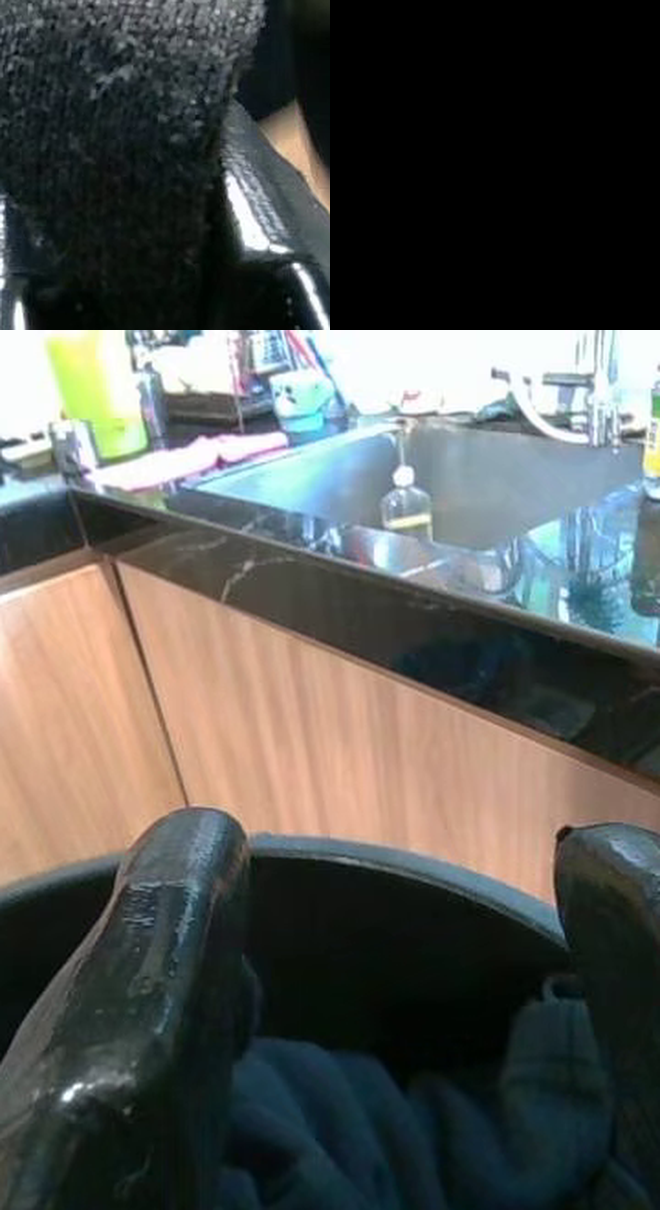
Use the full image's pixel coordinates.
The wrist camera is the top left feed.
The distance between the camera and the black knitted cloth located at (72, 53) comes out to 5.6 cm.
As far as I can tell, the spot at pixel (129, 231) is 5.9 cm from the camera.
Looking through the camera, the spot at pixel (175, 78) is about 5.7 cm away.
From the lens, the spot at pixel (41, 236) is about 6.0 cm away.
